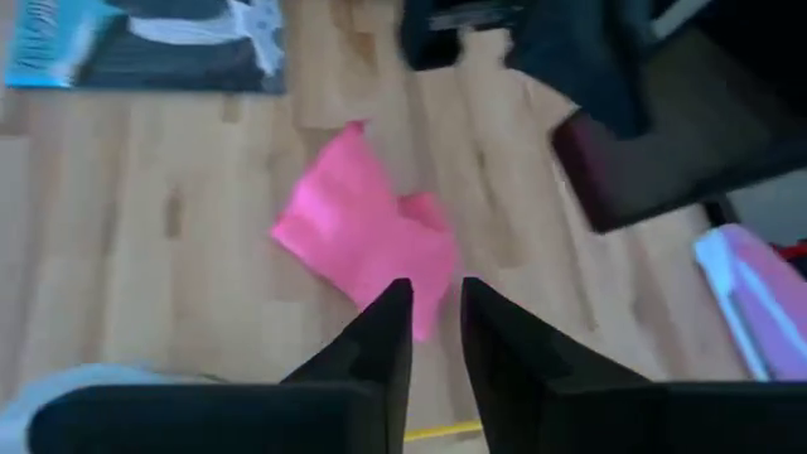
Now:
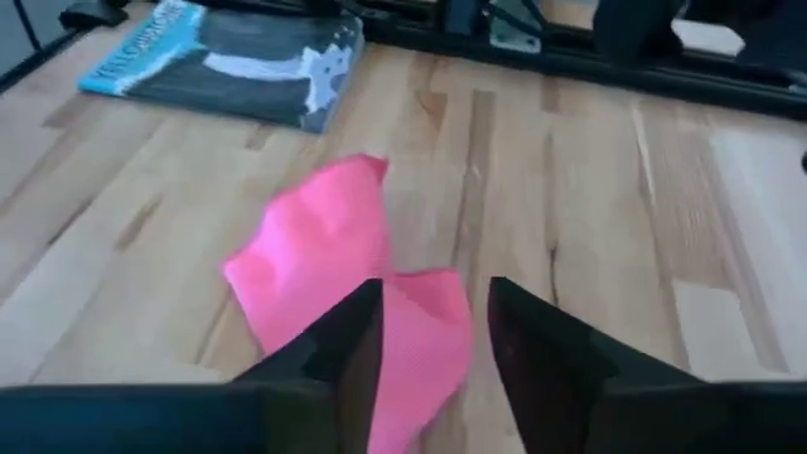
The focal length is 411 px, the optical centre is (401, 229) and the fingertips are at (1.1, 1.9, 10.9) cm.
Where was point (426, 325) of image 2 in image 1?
[427, 235]
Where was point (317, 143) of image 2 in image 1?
[284, 103]
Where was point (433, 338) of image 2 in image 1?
[433, 244]
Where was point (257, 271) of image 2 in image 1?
[303, 229]
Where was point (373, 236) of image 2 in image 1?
[384, 185]
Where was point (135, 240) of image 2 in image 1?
[181, 227]
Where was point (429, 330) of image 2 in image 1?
[430, 238]
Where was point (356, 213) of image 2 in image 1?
[368, 173]
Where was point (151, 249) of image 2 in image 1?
[199, 230]
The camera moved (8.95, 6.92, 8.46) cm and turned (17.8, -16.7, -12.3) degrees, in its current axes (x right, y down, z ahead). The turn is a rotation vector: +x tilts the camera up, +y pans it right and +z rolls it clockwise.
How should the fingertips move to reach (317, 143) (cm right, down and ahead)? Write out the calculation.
Match in image 1: (284, 103)
Lens distortion: small
Corrected for the turn = (284, 103) rotated by (-17.8, 16.7, 12.3) degrees = (423, 228)
Shift in x = 423 - 317 = 106 px
Pixels from centre = 423 - 401 = 22 px
Depth = (focal length * move right - pixels from centre * move ahead) / shift = (411 * 8.95 - 22 * 8.46) / 106 = (3678.45 - 186.12) / 106 = 3492.33 / 106 = 32.9 cm
Right of the camera = (x - centre x) * depth / focal length = (317 - 401) * 32.9 / 411 = -6.7 cm
Down from the camera = (y - centre y) * depth / focal length = (143 - 229) * 32.9 / 411 = -6.9 cm
Offset = (right, down, depth) - fingertips = (-6.7, -6.9, 32.9) - (1.1, 1.9, 10.9) = (-7.8, -8.8, 22.0) cm
Would the fingertips close on that exact spot? no
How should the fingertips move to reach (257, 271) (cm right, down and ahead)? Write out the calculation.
Match in image 1: (303, 229)
Lens distortion: small
Corrected for the turn = (303, 229) rotated by (-17.8, 16.7, 12.3) degrees = (411, 350)
Shift in x = 411 - 257 = 154 px
Pixels from centre = 411 - 401 = 10 px
Depth = (focal length * move right - pixels from centre * move ahead) / shift = (411 * 8.95 - 10 * 8.46) / 154 = (3678.45 - 84.6) / 154 = 3593.85 / 154 = 23.3 cm
Right of the camera = (x - centre x) * depth / focal length = (257 - 401) * 23.3 / 411 = -8.2 cm
Down from the camera = (y - centre y) * depth / focal length = (271 - 229) * 23.3 / 411 = 2.4 cm
Offset = (right, down, depth) - fingertips = (-8.2, 2.4, 23.3) - (1.1, 1.9, 10.9) = (-9.3, 0.5, 12.4) cm
Would the fingertips close on that exact spot? no
